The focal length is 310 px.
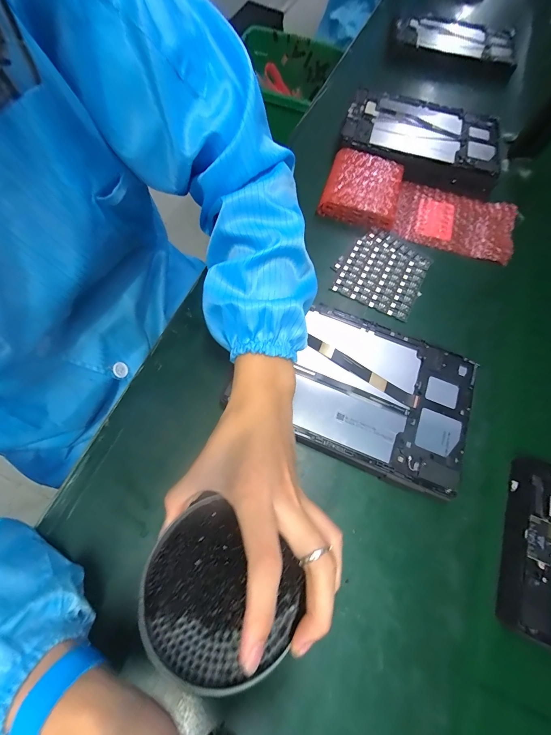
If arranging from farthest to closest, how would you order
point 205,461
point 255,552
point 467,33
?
point 467,33 → point 205,461 → point 255,552

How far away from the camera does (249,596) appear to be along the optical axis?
0.569ft

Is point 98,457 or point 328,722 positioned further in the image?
point 98,457

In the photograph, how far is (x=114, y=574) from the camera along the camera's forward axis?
28.3 centimetres

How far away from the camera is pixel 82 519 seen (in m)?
0.295

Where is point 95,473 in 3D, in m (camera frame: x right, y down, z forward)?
(-0.180, 0.105, 0.310)

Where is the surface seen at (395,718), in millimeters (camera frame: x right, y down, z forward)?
(94, 276, 245)

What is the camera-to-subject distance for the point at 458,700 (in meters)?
0.253

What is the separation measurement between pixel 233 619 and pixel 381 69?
3.610 feet

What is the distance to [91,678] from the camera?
0.189 meters

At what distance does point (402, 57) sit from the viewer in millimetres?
716

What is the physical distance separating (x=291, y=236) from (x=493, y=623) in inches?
15.35

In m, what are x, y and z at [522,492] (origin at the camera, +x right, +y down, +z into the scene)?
(0.250, 0.127, 0.315)

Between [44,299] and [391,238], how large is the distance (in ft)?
1.385

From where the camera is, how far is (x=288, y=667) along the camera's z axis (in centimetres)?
25.8

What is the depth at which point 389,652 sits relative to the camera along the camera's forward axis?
0.853 ft

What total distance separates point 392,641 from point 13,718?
263 millimetres

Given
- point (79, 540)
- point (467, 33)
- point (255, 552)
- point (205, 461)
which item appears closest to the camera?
point (255, 552)

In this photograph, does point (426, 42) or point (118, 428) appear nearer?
point (118, 428)

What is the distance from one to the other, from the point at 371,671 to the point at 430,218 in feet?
1.746

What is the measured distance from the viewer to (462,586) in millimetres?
284

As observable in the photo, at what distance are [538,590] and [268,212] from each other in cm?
40.5
